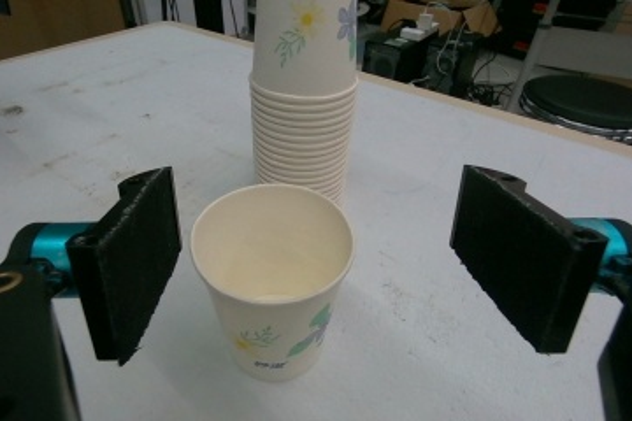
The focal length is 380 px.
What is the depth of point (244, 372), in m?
0.200
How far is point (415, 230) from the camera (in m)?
0.286
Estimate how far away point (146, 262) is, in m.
0.086
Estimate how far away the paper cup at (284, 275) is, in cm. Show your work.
Physical size ≈ 9.2 cm
Edges: (248, 187), (317, 356)
Size in the image = √((317 - 248)² + (356 - 187)²) = 183 px
Depth = focal length × physical size / size in the image = 380 × 9.2 / 183 = 19.1 cm
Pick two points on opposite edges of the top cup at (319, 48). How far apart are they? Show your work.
Physical size ≈ 6.0 cm
Edges: (255, 48), (355, 48)
Size in the image = 355 - 255 = 100 px
